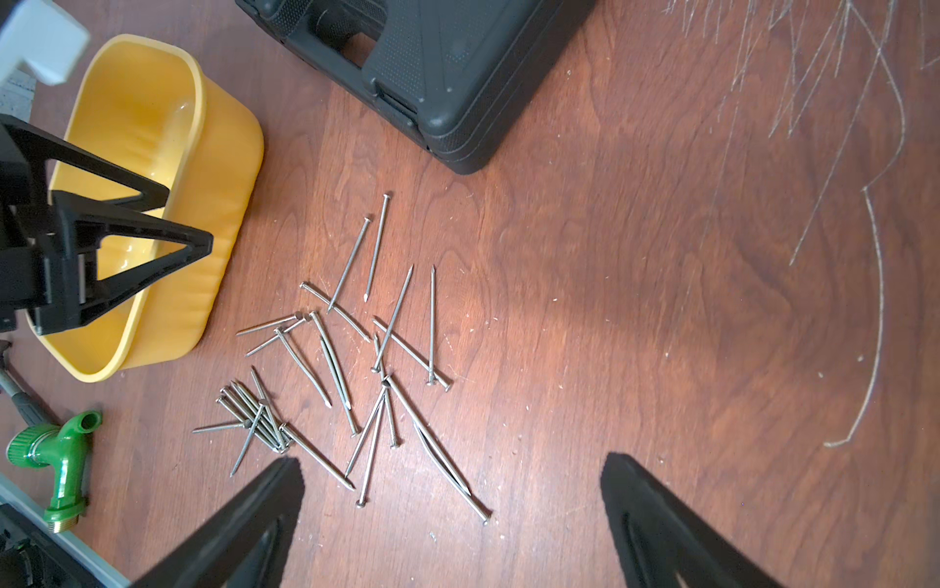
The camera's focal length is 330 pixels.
* **jaw tip to the black case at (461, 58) distance:** 7 inches
* **fingertips → the nail at (367, 217):** 8 inches
